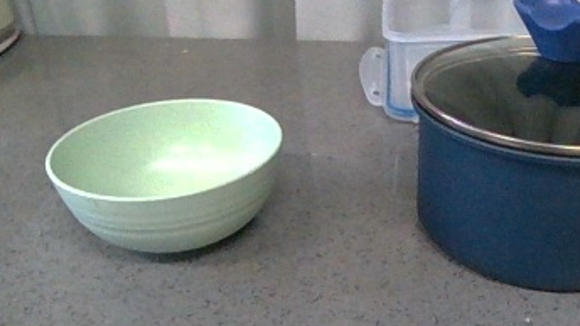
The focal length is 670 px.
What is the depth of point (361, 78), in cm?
63.1
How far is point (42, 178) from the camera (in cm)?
46.7
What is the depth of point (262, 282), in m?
0.36
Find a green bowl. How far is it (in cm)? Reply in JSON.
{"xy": [159, 176], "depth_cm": 43.8}
